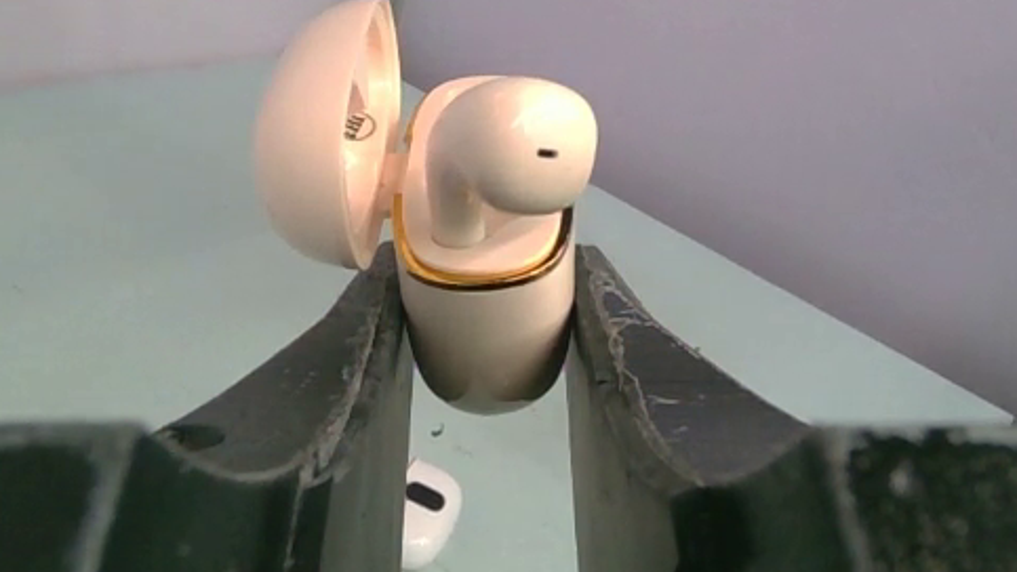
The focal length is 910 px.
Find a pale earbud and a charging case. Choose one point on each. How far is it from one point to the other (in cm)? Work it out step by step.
Pale earbud: at (516, 133), depth ≈ 9.5 cm
Charging case: at (337, 158), depth ≈ 10.0 cm
Gap in the image plane ≈ 2.0 cm
Depth gap = 10.0 - 9.5 = 0.5 cm
Straight-line distance = √(gap in the image plane² + depth gap²) = √(2.0² + 0.5²) = 2.1 cm
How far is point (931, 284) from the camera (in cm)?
71.5
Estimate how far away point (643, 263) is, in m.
0.713
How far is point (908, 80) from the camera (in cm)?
69.5
